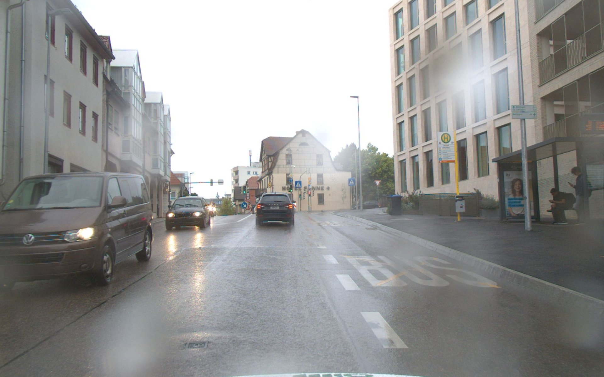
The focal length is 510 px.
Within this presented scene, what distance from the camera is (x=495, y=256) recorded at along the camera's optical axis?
35.1 feet

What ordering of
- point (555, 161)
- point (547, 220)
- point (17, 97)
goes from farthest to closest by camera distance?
point (555, 161) > point (547, 220) > point (17, 97)

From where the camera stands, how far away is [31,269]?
8.13 meters

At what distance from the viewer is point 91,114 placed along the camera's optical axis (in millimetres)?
24622

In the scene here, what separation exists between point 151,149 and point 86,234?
108ft

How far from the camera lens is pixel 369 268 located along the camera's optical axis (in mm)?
10113

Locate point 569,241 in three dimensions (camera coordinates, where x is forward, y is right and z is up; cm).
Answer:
(1256, 648, -133)

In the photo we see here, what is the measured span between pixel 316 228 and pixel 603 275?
4744 centimetres

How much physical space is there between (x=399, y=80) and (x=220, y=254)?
43516mm

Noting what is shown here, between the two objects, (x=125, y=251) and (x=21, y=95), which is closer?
(x=125, y=251)

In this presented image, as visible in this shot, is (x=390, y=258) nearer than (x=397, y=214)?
Yes

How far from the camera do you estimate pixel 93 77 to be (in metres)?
25.0

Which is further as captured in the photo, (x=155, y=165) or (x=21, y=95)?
(x=155, y=165)

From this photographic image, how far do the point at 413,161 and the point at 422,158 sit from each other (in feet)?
8.79

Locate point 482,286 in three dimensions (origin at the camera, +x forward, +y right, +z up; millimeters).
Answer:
(8286, 2857, -1575)

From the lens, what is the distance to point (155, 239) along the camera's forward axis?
12.3 metres

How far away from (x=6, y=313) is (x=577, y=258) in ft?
33.7

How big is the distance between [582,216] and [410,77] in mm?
35783

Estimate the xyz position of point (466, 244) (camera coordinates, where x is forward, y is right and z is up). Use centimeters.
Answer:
(1303, 410, -145)

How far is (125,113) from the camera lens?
30.5m

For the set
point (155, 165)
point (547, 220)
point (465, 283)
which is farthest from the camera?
point (155, 165)

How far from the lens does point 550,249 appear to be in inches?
450

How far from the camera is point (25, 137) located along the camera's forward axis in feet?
58.4
